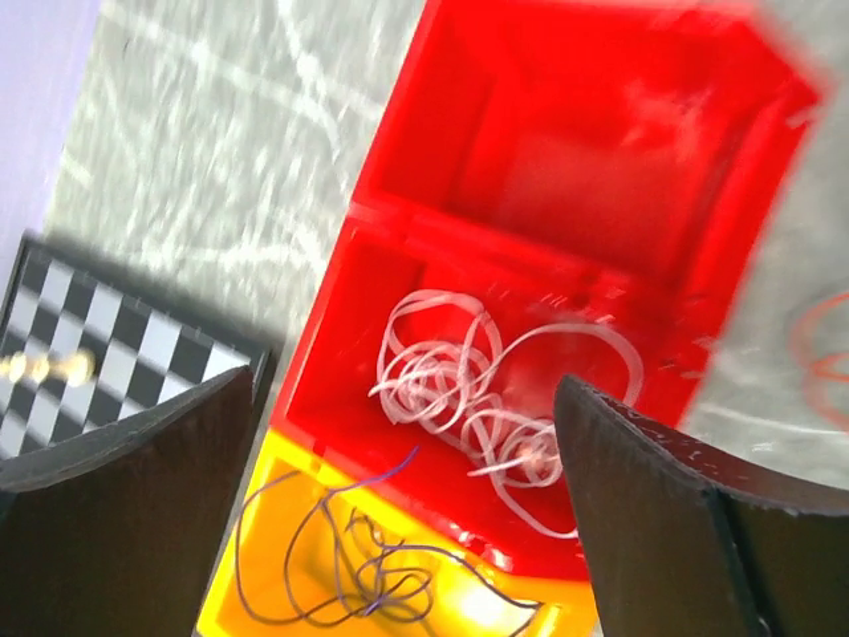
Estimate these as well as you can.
forward fingertip travel left to the red bin seen at x=464, y=238 = 9.6cm
the red bin seen at x=464, y=238 left/right of gripper = right
